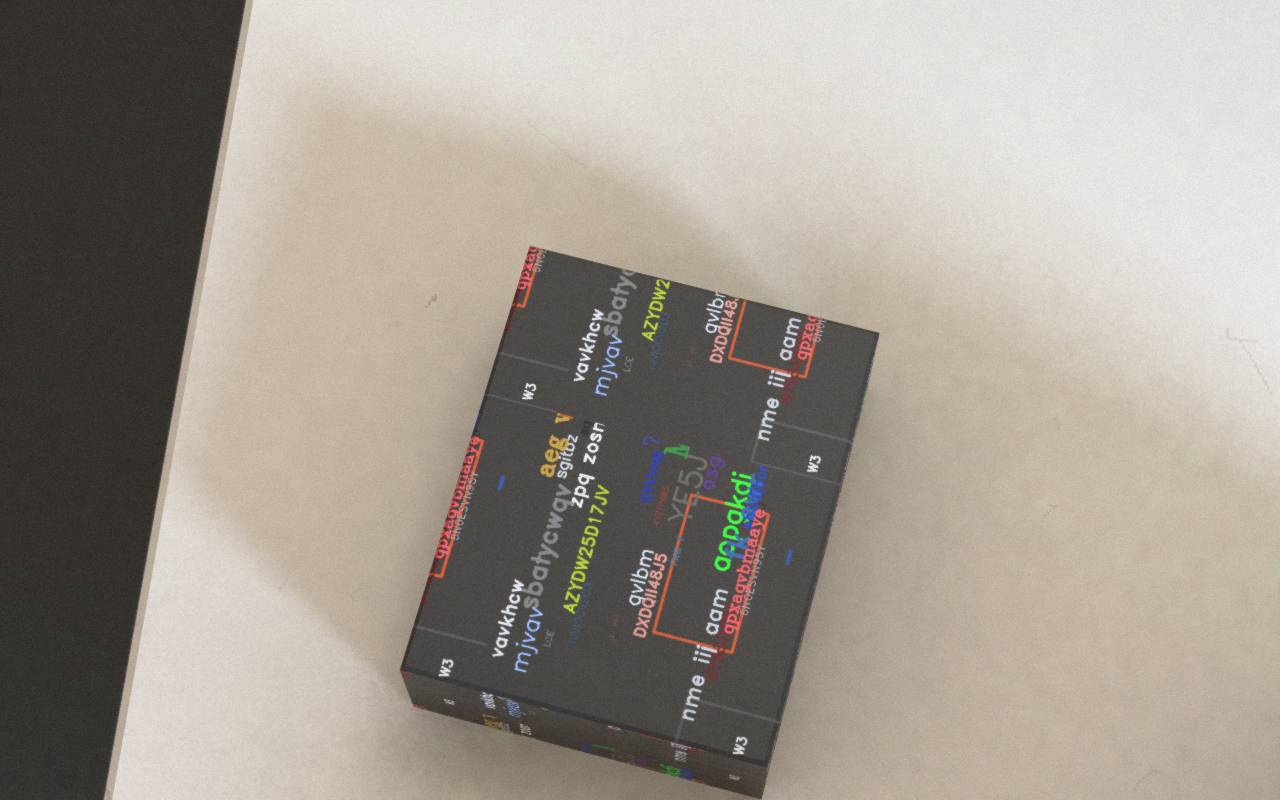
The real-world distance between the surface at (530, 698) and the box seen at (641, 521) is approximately 3.8 cm.
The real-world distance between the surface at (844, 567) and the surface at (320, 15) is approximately 15.6 cm.
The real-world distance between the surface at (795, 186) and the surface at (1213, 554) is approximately 10.9 cm.
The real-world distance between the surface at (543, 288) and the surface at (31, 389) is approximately 108.4 cm.
